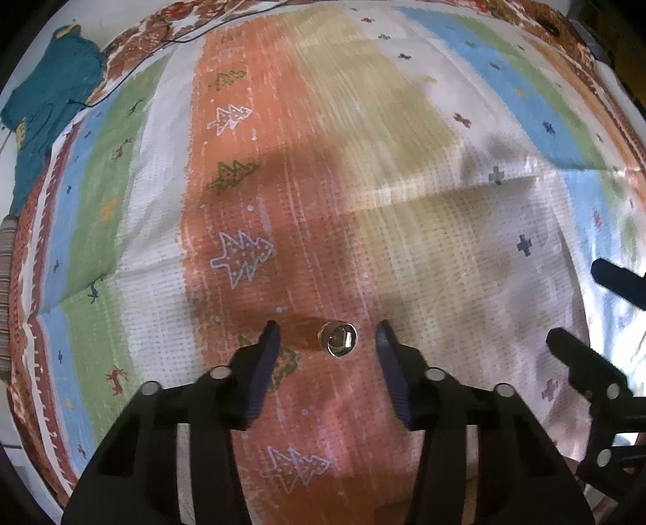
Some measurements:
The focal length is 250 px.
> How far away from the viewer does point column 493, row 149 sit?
about 15.2 centimetres
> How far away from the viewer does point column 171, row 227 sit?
about 15.3 centimetres
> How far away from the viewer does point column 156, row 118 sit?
about 18.8 centimetres
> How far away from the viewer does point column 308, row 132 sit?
about 16.7 centimetres
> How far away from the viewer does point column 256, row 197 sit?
about 15.4 centimetres
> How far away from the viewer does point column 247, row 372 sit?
about 7.5 centimetres
